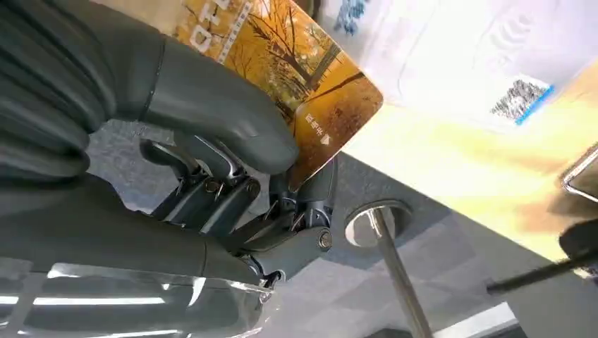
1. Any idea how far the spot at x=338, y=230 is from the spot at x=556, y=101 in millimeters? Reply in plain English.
1521 mm or so.
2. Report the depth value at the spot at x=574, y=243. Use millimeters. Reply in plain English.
Roughly 260 mm from the viewpoint.
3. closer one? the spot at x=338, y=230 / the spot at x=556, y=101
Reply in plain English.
The spot at x=556, y=101 is closest.
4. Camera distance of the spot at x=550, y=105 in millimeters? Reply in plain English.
Estimated at 190 mm.
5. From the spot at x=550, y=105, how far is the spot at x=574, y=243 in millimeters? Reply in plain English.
Looks like 148 mm.
